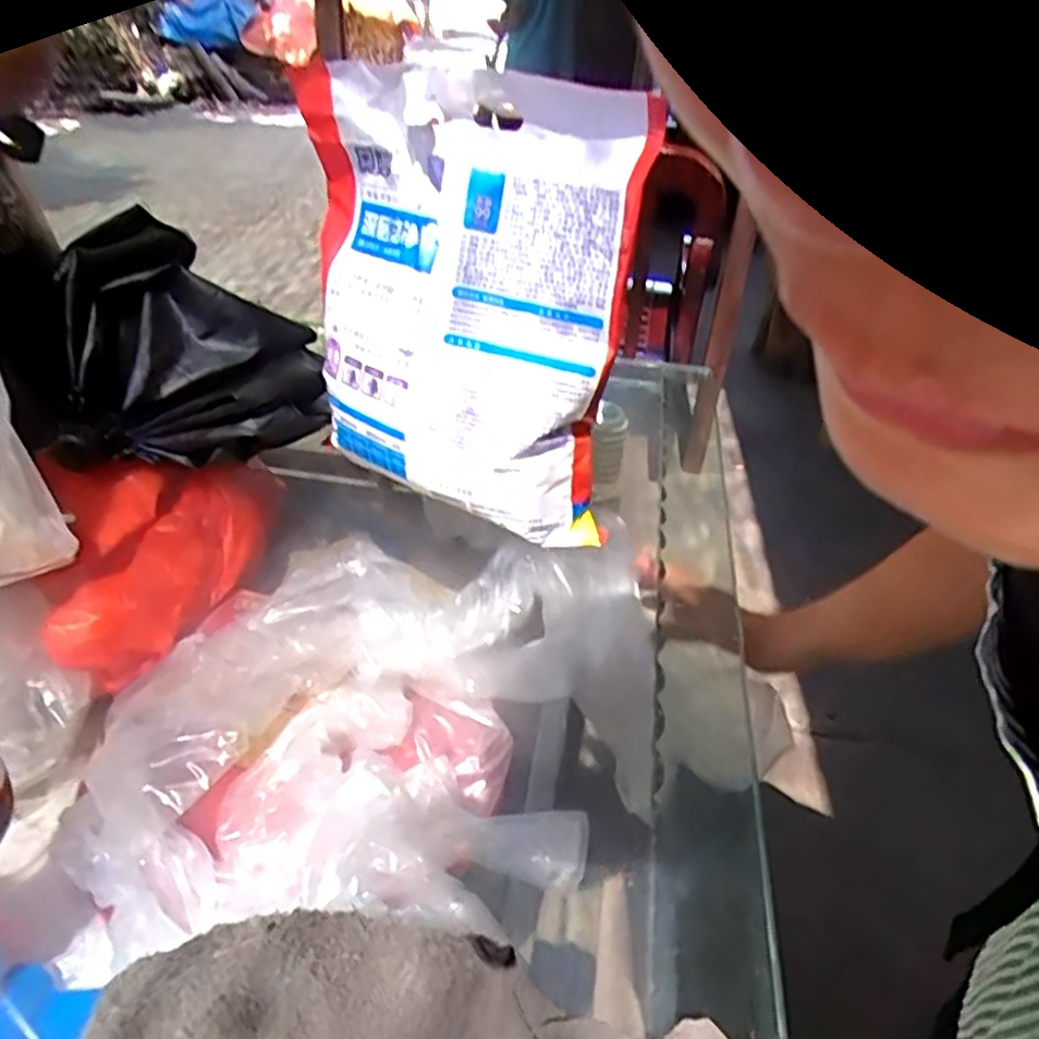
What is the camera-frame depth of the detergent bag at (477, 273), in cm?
54.3
